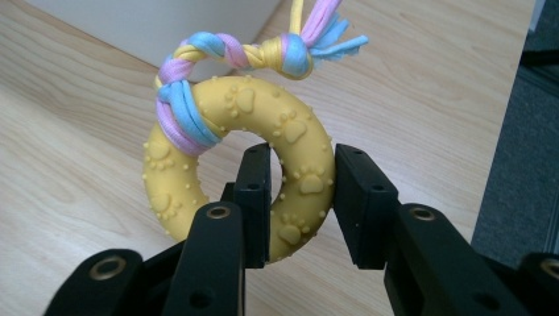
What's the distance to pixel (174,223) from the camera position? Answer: The camera is 0.096 metres from pixel (174,223).
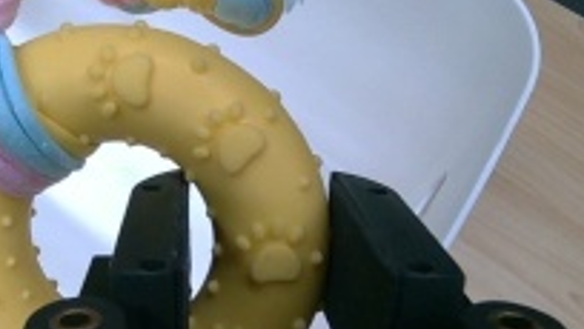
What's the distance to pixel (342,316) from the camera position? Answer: The camera is 0.092 metres from pixel (342,316).
